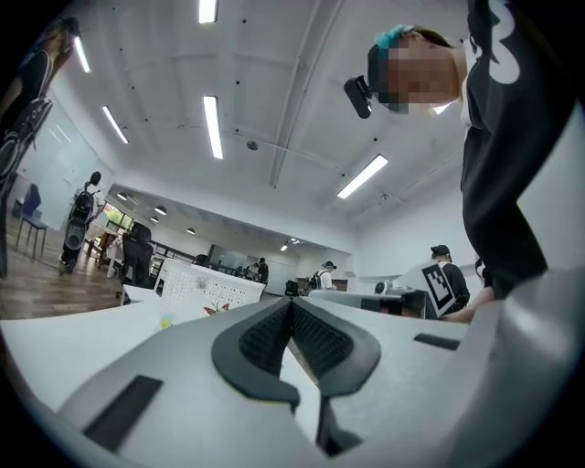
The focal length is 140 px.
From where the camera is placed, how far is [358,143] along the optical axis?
215.6 cm

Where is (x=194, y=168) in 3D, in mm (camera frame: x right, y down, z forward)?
(-2820, -1833, 3346)

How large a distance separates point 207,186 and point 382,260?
4.887 m

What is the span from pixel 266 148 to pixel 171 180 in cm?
291.4

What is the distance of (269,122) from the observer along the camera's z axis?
223.8 cm

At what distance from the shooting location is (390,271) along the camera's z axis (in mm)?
2604

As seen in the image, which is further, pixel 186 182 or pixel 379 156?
pixel 186 182

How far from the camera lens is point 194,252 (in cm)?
515.8

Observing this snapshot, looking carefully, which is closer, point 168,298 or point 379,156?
point 168,298

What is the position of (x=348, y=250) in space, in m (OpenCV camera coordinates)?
(1.708, 0.582, 3.874)

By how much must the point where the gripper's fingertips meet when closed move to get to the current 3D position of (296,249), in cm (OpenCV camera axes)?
(23.8, 75.2, 575.5)

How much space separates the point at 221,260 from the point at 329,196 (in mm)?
4642

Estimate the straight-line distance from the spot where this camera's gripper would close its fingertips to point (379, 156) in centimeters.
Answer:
231.9

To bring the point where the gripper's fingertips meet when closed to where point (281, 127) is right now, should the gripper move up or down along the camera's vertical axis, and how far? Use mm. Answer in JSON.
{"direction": "up", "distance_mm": 1930}

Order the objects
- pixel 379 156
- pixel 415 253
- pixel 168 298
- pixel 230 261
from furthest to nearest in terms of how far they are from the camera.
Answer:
pixel 230 261, pixel 415 253, pixel 379 156, pixel 168 298

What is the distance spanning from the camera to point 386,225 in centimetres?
307.4

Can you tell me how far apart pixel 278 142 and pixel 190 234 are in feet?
17.666

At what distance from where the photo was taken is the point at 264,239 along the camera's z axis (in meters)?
5.709

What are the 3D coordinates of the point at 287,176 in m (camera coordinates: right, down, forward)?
(-0.086, -1.389, 3.375)

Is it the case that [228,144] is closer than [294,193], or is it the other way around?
[228,144]

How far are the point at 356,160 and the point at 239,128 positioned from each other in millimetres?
2563

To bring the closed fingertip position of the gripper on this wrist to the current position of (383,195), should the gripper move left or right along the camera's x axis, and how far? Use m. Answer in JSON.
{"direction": "right", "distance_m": 1.876}

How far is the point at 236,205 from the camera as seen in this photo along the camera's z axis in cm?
343.0

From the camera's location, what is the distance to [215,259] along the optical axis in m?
5.087

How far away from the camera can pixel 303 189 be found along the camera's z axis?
3778 mm

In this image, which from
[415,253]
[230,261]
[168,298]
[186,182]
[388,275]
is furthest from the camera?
[230,261]

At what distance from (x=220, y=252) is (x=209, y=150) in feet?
12.386
